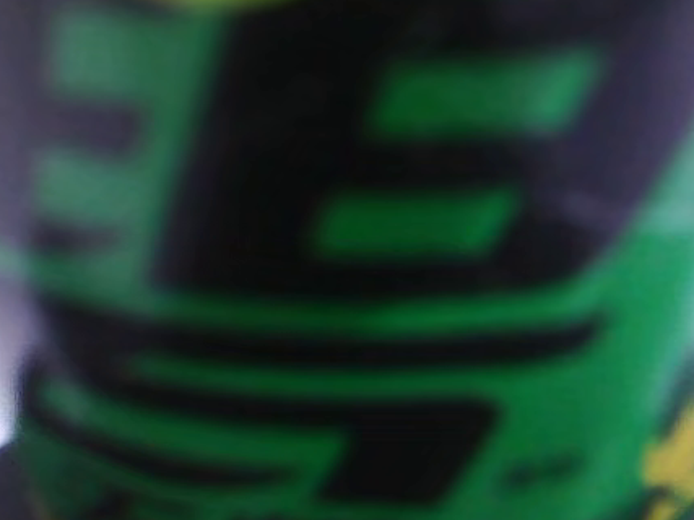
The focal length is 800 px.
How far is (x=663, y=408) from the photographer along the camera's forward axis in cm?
6.9

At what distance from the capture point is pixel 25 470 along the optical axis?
76 mm

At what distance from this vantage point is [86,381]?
6.6 centimetres

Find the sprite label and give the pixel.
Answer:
(363,228)

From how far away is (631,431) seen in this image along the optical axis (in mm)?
67

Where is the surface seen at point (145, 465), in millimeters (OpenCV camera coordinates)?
(-16, 16, 65)

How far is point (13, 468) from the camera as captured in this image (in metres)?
0.077

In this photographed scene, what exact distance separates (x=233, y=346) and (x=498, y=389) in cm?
1.9

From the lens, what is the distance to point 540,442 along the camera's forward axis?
0.063 metres

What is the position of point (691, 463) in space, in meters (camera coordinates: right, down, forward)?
(0.031, 0.018, 0.075)

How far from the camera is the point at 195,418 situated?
6.2cm

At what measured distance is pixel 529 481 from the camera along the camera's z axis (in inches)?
2.53

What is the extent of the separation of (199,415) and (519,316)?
2.5 cm
